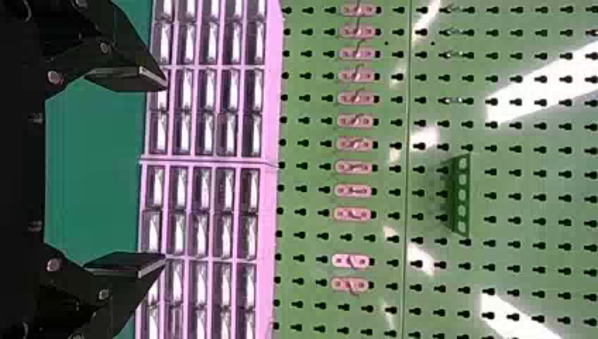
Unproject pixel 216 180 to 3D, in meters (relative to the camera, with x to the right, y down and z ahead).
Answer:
(-0.142, 0.013, 0.516)

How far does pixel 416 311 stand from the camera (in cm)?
63.7

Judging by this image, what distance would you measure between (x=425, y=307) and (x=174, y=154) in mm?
581

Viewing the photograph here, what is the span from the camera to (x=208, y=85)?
1.717ft

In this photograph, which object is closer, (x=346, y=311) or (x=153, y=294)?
(x=153, y=294)

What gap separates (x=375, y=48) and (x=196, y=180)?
464 mm

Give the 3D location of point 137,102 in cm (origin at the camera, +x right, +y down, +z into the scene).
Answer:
(-27.9, -12.0, 51.7)

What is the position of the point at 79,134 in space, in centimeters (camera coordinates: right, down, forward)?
(-29.0, -4.9, 39.5)

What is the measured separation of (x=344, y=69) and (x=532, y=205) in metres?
0.48

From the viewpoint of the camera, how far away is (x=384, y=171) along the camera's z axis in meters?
0.65

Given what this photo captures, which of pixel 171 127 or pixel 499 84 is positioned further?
pixel 499 84

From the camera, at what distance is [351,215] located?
64.6 centimetres

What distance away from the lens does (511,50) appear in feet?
2.10

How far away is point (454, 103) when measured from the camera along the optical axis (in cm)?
64.3

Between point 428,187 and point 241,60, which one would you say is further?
point 428,187

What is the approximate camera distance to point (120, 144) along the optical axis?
47.7 cm

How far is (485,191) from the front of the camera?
629 millimetres

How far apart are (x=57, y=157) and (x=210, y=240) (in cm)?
24.2

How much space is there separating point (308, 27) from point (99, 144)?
480mm

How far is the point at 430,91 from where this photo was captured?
2.127 feet

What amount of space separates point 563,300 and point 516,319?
98 mm
